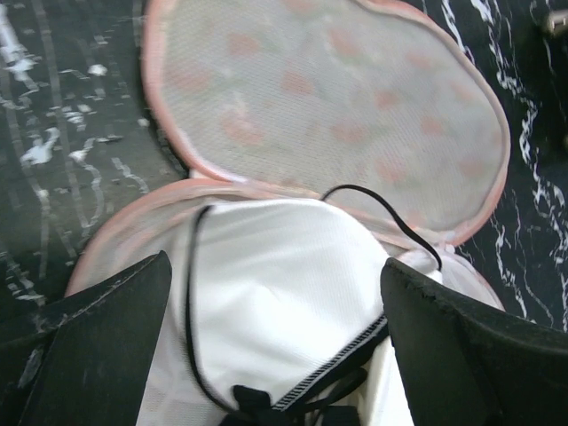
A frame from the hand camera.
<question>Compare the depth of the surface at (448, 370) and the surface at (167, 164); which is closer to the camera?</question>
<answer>the surface at (448, 370)</answer>
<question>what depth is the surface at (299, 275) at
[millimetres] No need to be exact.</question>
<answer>213 millimetres</answer>
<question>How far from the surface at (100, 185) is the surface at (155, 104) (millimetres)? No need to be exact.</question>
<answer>56 millimetres</answer>
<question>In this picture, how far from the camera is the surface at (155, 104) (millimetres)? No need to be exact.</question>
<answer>222 millimetres</answer>
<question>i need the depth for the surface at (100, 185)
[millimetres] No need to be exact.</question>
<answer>205 millimetres</answer>
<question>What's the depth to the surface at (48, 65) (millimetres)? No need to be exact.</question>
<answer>198 millimetres</answer>
